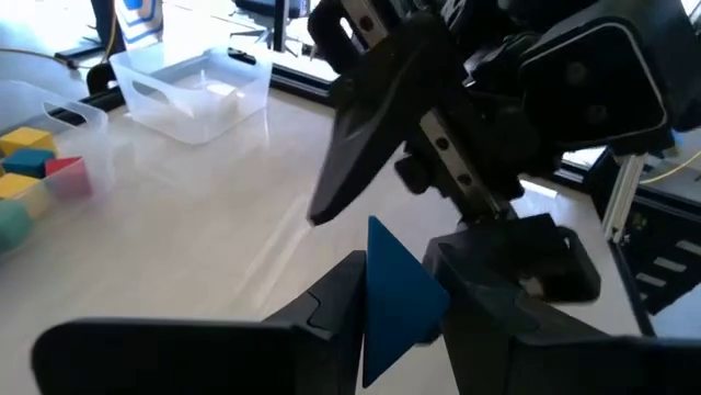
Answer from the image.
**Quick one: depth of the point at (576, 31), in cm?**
Approx. 12.2 centimeters

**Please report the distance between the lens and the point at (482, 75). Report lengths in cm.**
Approx. 14.8 centimeters

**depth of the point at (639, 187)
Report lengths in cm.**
Approx. 59.5 centimeters

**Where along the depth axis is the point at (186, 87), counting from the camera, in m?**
Approx. 0.586 meters

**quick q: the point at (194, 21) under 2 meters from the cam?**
Nope

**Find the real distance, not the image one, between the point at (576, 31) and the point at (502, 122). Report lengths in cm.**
Approx. 3.9 centimeters

